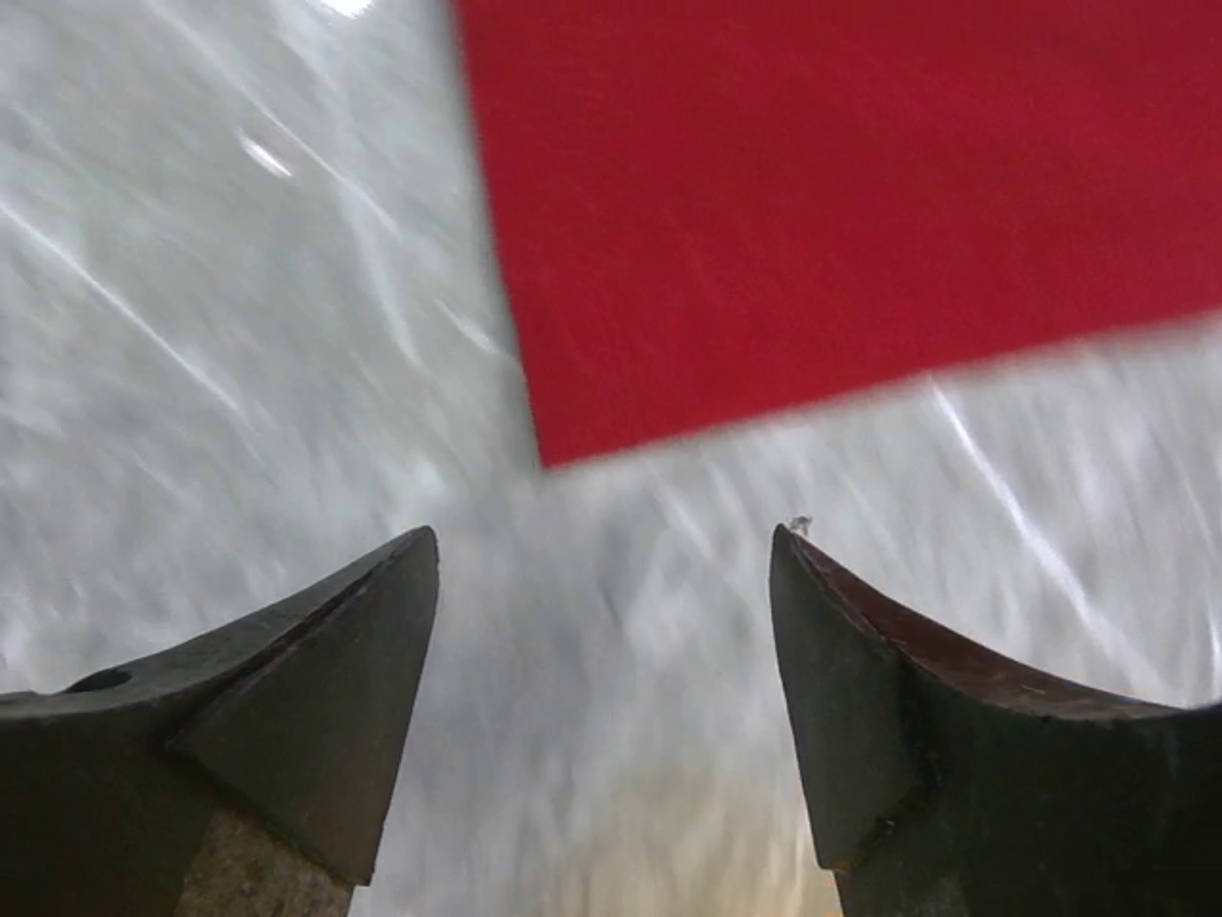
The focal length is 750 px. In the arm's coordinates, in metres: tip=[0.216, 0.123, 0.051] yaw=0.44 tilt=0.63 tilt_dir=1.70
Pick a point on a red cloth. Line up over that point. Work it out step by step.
Red cloth: pixel (783, 201)
Going straight down, the gripper lands at: (570, 481)
Gap right in the picture ~ 0.053 m
Gap up in the picture ~ 0.068 m
Picture right, in the arm's axes = (cos(yaw), sin(yaw)) = (cos(0.44), sin(0.44)) = (0.905, 0.426)
Picture up, in the arm's axes = (-sin(yaw), cos(yaw)) = (-0.426, 0.905)
Move = gap right * picture right + gap up * picture up = 0.053 * (0.905, 0.426) + 0.068 * (-0.426, 0.905) = (0.019, 0.084) m
Goal = tip + move = (0.216, 0.123) + (0.019, 0.084) = (0.235, 0.207) m
Distance to move = sqrt(0.019**2 + 0.084**2) = 0.086 m
Lined up to begin with (within 0.02 m)? 0.086 >= 0.02, so no
